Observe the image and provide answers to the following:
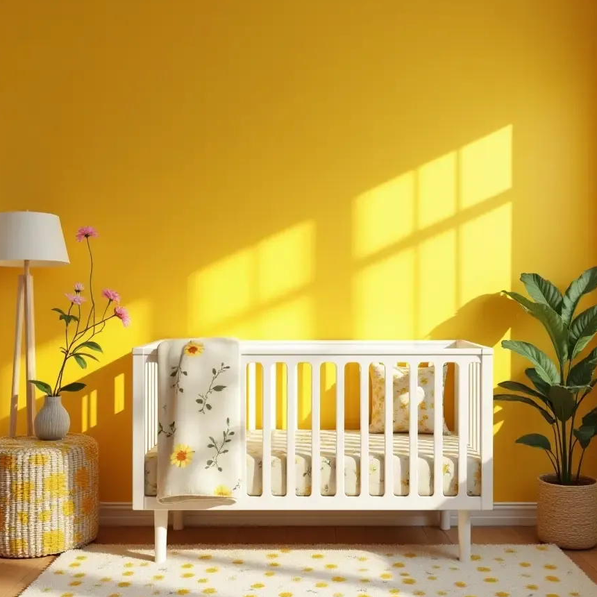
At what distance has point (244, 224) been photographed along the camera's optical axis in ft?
10.6

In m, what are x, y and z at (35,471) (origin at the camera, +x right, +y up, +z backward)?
(-0.95, -0.63, -2.71)

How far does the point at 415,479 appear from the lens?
8.59ft

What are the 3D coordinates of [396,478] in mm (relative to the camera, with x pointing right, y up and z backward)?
(349, -645, -2640)

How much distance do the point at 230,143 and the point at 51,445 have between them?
144 cm

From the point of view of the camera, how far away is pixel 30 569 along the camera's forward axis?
263 cm

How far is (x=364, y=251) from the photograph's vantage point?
3210 millimetres

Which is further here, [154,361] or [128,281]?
[128,281]

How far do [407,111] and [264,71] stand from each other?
2.13ft

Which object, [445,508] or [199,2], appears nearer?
[445,508]

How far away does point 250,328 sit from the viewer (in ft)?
10.6

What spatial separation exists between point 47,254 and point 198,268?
63cm

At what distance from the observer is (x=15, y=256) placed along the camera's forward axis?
2842mm

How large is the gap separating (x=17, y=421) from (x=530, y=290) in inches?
87.4

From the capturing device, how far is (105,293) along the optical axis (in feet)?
9.83

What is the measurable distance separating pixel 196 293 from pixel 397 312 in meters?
0.87

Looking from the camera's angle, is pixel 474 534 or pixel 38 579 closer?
pixel 38 579

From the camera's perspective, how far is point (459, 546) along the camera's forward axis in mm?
2681

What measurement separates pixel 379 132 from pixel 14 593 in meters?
2.25

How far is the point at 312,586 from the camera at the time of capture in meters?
2.41

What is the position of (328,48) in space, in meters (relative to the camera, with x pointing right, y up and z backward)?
(0.13, 1.09, -3.22)
